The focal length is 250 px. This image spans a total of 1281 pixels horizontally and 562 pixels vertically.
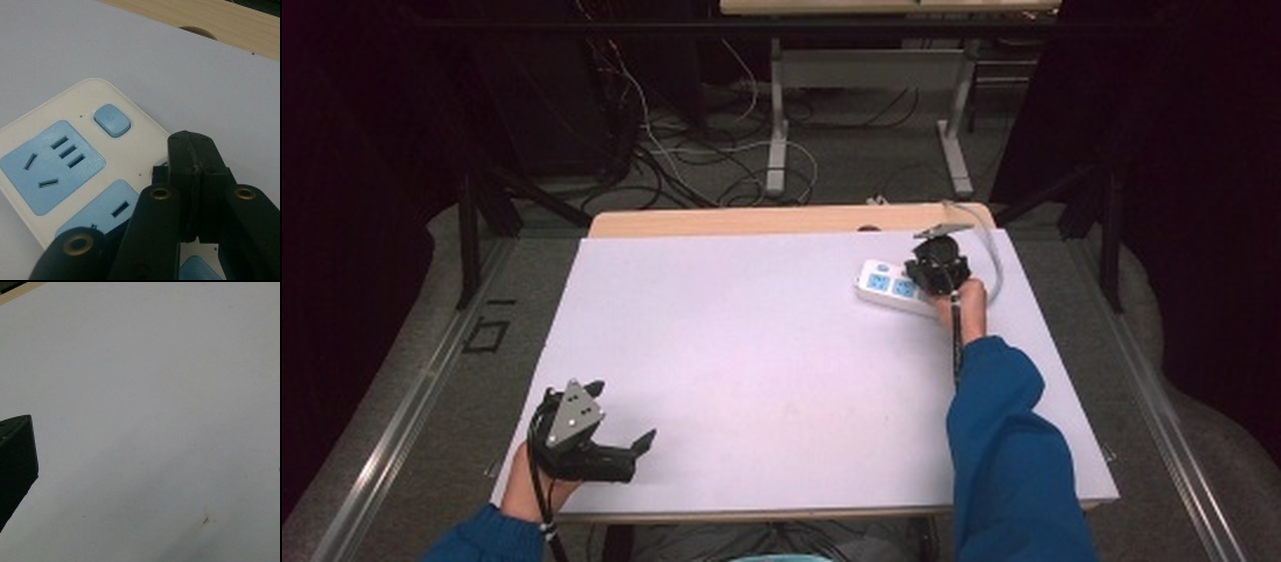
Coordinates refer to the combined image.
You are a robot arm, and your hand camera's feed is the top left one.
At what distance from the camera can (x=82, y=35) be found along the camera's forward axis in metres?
0.20

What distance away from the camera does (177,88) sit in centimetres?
17.5

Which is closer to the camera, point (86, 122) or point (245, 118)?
point (86, 122)

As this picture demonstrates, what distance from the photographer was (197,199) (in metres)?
0.08

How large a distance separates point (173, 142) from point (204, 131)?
0.07 m

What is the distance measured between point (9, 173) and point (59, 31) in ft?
0.45

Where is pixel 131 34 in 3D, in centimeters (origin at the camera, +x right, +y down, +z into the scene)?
(-0.7, -8.5, 20.6)

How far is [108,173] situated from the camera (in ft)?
0.36

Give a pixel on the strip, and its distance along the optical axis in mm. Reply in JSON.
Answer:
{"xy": [53, 162], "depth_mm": 114}

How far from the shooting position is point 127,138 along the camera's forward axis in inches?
4.70

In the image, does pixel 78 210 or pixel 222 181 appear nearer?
pixel 222 181

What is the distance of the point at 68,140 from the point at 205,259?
7.7 cm

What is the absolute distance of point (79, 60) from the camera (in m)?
0.19

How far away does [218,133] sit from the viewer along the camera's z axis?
15.5 centimetres

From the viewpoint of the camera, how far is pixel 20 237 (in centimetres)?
12.7

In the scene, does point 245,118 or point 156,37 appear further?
point 156,37

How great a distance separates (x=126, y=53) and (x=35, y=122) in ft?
0.32

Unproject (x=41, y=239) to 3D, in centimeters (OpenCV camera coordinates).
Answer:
(-3.6, 3.7, 9.8)
